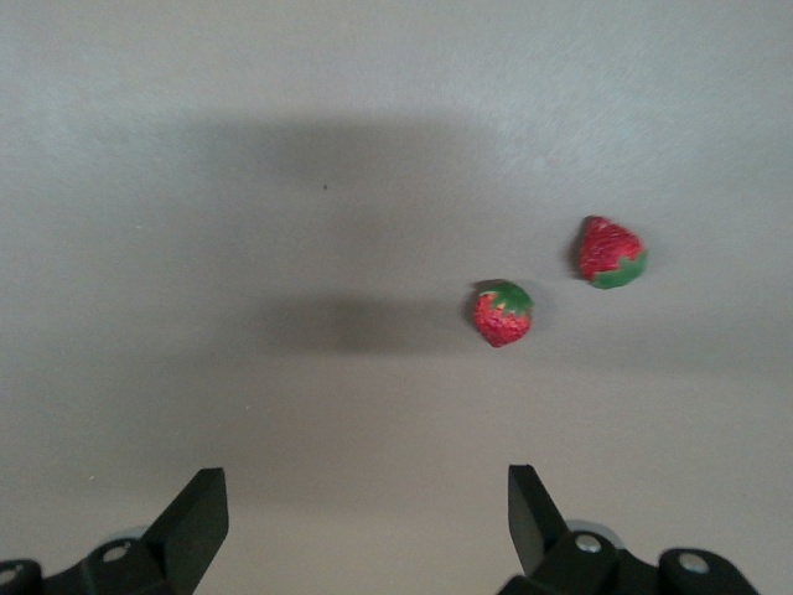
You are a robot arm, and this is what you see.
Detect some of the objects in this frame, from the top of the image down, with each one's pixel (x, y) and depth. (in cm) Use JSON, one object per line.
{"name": "red strawberry", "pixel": [610, 255], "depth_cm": 23.7}
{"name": "red strawberry", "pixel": [501, 311], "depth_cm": 25.6}

